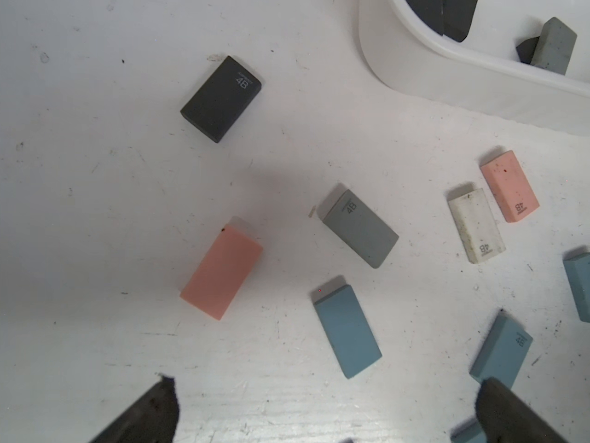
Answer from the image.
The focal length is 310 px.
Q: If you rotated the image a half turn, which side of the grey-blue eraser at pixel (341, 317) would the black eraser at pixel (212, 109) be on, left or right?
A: right
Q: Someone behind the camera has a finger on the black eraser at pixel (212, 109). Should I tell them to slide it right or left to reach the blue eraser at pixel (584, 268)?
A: right
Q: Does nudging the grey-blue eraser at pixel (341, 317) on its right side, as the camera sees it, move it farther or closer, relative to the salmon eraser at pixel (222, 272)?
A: closer
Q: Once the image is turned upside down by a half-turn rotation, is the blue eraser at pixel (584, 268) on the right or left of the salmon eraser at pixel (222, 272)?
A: left
